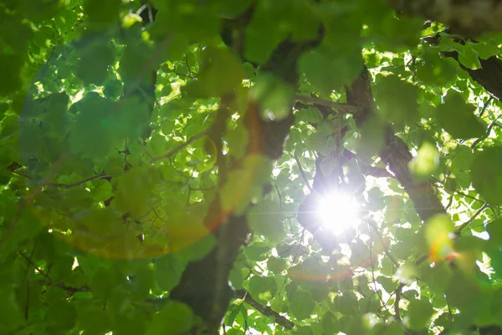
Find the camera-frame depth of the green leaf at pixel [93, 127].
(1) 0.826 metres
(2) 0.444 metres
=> 1
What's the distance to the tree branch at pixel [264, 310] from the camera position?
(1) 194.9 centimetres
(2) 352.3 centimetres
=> 1
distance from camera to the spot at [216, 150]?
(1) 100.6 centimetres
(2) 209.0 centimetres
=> 1
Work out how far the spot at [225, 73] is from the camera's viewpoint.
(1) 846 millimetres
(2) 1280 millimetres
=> 1
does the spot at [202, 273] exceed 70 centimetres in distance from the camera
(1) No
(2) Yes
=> 2
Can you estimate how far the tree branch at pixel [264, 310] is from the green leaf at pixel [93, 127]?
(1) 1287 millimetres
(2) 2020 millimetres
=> 1
